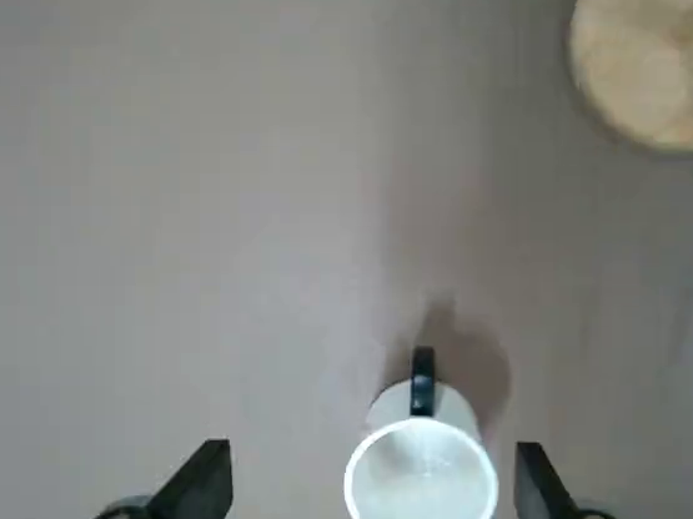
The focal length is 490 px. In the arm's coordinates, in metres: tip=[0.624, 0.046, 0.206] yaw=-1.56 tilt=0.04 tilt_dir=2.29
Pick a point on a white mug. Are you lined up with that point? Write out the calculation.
White mug: pixel (422, 483)
Going straight down, the gripper lands at: (402, 319)
Gap right in the image ≈ 0.015 m
Gap up in the image ≈ -0.118 m
Image right, in the arm's axes = (cos(yaw), sin(yaw)) = (cos(-1.56), sin(-1.56)) = (0.011, -1.000)
Image up, in the arm's axes = (-sin(yaw), cos(yaw)) = (1.000, 0.011)
Move = gap right × image right + gap up × image up = 0.015 × (0.011, -1.000) + (-0.118) × (1.000, 0.011) = (-0.118, -0.016) m
Target = tip + move = (0.624, 0.046) + (-0.118, -0.016) = (0.506, 0.030) m
Distance to move = √((-0.118)² + (-0.016)²) = 0.119 m
Lined up (within 0.02 m)? 0.119 ≥ 0.02, so no
